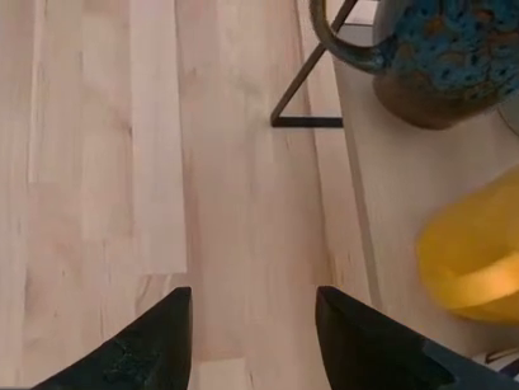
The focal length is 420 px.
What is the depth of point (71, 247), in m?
0.362
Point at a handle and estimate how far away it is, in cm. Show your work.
Pixel: (492, 283)
Endpoints: (482, 268), (494, 300)
Size in the image = √((494 − 482)² + (300 − 268)²) = 34 px
Actual size ≈ 1.3 cm
Distance from the camera = focal length × actual size ÷ size in the image = 420 × 1.3 ÷ 34 = 16.1 cm
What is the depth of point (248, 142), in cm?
41.3
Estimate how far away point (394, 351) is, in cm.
6.9
